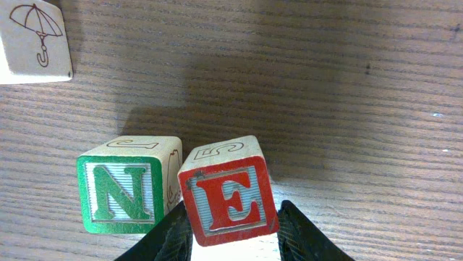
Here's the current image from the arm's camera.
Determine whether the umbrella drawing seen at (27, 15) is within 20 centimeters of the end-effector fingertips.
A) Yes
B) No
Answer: A
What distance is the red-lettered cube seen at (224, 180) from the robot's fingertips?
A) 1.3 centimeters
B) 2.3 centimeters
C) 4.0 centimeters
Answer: B
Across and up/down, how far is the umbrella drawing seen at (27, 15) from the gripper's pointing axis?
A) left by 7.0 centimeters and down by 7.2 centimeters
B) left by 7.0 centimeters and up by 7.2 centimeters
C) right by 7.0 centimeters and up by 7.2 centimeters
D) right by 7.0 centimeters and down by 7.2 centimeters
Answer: B
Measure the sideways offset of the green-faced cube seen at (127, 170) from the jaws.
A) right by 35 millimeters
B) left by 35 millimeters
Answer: B
